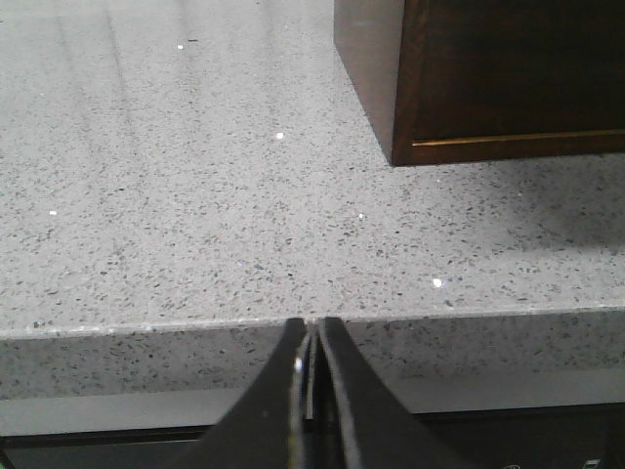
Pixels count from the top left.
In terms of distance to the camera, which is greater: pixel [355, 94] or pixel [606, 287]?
pixel [355, 94]

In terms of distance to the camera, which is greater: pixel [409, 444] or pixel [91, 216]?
pixel [91, 216]

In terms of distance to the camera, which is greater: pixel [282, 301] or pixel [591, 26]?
pixel [591, 26]

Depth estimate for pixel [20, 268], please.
219 mm

